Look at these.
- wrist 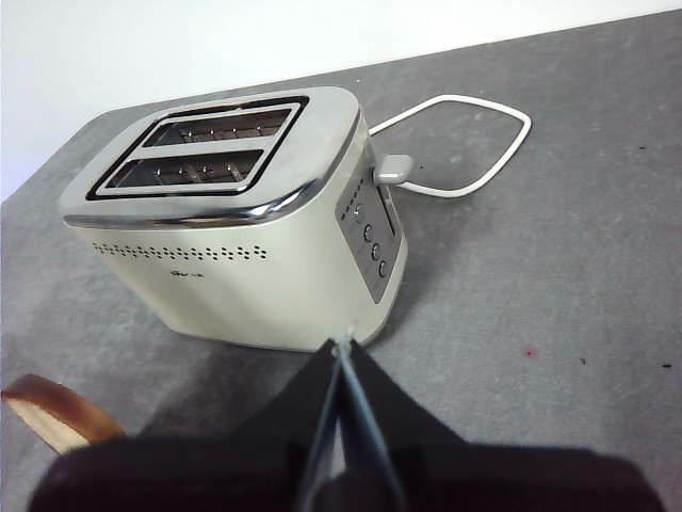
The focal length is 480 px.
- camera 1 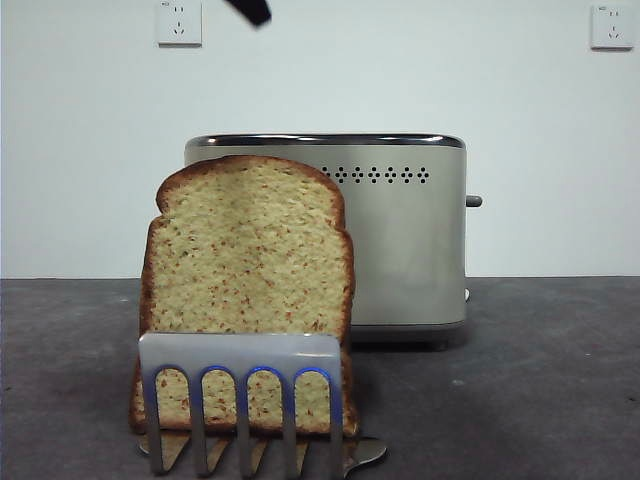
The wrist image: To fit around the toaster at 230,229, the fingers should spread twenty-eight centimetres.
